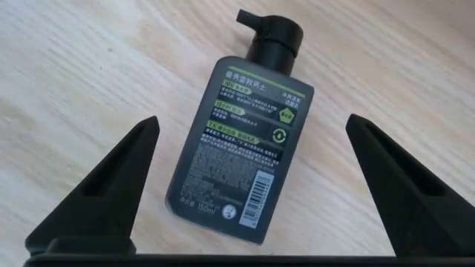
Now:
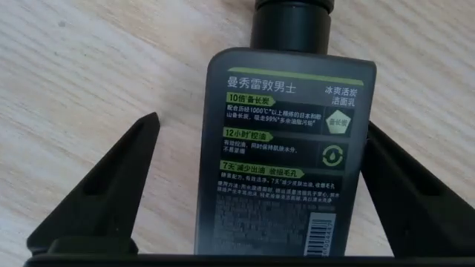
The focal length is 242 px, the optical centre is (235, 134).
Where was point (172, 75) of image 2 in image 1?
[180, 92]
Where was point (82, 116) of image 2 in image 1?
[110, 113]
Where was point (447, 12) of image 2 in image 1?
[362, 73]
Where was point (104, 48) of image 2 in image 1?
[135, 69]
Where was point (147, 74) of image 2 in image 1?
[162, 89]
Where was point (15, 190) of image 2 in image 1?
[43, 164]
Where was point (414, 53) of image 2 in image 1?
[344, 95]
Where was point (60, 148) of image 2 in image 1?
[87, 135]
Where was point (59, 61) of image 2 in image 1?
[101, 73]
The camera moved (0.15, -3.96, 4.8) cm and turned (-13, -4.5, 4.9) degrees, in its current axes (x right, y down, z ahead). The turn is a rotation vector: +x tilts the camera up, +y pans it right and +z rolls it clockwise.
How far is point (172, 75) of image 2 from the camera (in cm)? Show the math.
In image 1: (180, 92)
Lens distortion: small
With the camera's turn undone = (180, 92) rotated by (13, 4.5, -4.9) degrees = (191, 38)
Shift in y = 38 - 75 = -37 px
Pixels from centre = 38 - 134 = -96 px
Depth = (focal length · move down - pixels from centre · move ahead) / shift = (242 · (-3.96) - (-96) · 4.8) / (-37) = (-958.32 - (-460.8)) / (-37) = -497.52 / (-37) = 13.4 cm
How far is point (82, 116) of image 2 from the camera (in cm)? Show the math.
In image 1: (110, 113)
Lens distortion: small
With the camera's turn undone = (110, 113) rotated by (13, 4.5, -4.9) degrees = (125, 68)
Shift in y = 68 - 116 = -48 px
Pixels from centre = 68 - 134 = -66 px
Depth = (focal length · move down - pixels from centre · move ahead) / shift = (242 · (-3.96) - (-66) · 4.8) / (-48) = (-958.32 - (-316.8)) / (-48) = -641.52 / (-48) = 13.4 cm
